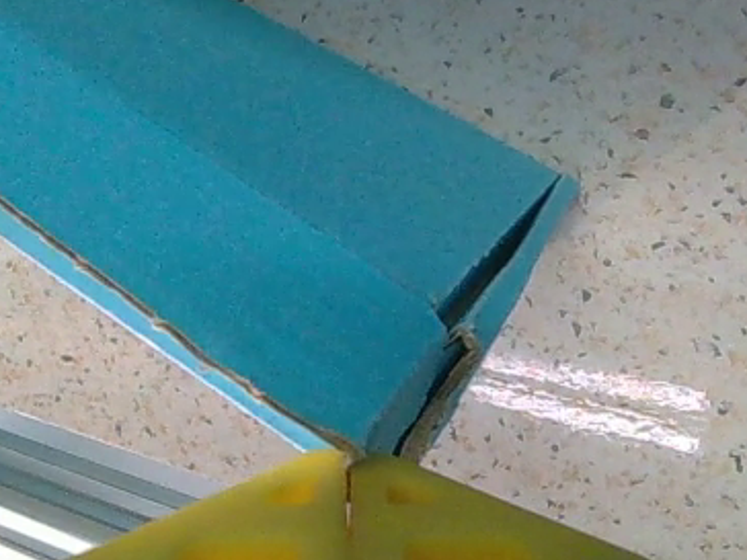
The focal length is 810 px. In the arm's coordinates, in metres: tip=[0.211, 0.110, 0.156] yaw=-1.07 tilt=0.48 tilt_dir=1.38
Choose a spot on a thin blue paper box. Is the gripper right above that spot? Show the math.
Thin blue paper box: at (319, 238)
Going straight down, the gripper lands at: (539, 236)
Offset right in the image ≈ -0.010 m
Offset up in the image ≈ 0.026 m
Image right, in the arm's axes = (cos(yaw), sin(yaw)) = (cos(-1.07), sin(-1.07)) = (0.480, -0.877)
Image up, in the arm's axes = (-sin(yaw), cos(yaw)) = (0.877, 0.480)
Move = offset right × image right + offset up × image up = -0.010 × (0.480, -0.877) + 0.026 × (0.877, 0.480) = (0.018, 0.021) m
Target = tip + move = (0.211, 0.110) + (0.018, 0.021) = (0.229, 0.131) m
Length of the move = √(0.018² + 0.021²) = 0.028 m
Lined up (within 0.02 m)? 0.028 ≥ 0.02, so no
